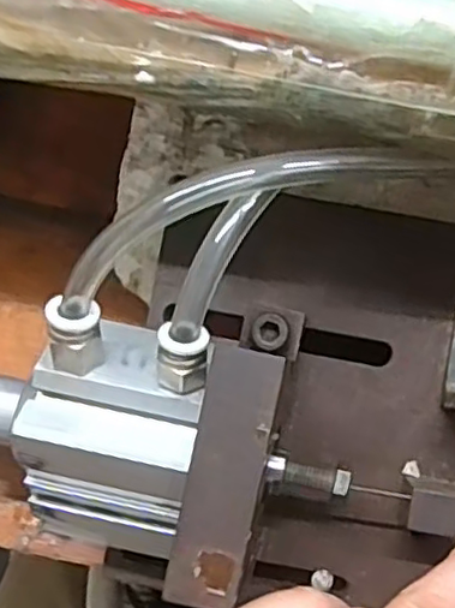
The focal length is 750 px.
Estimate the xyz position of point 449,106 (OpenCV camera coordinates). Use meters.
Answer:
(0.056, -0.048, 0.191)

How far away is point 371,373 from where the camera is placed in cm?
26.2

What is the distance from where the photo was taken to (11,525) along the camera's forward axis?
29.3 centimetres

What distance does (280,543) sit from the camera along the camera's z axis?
26.0 centimetres

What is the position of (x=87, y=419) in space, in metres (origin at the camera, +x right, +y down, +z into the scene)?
(-0.040, 0.034, 0.221)

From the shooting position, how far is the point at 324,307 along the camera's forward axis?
0.27 metres

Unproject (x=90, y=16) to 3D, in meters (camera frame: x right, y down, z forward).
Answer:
(-0.033, -0.071, 0.204)

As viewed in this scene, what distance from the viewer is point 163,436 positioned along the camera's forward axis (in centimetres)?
22.5

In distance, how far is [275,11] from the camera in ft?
0.63

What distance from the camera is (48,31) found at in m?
0.21

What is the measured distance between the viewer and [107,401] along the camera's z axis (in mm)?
219

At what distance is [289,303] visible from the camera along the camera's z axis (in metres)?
0.27
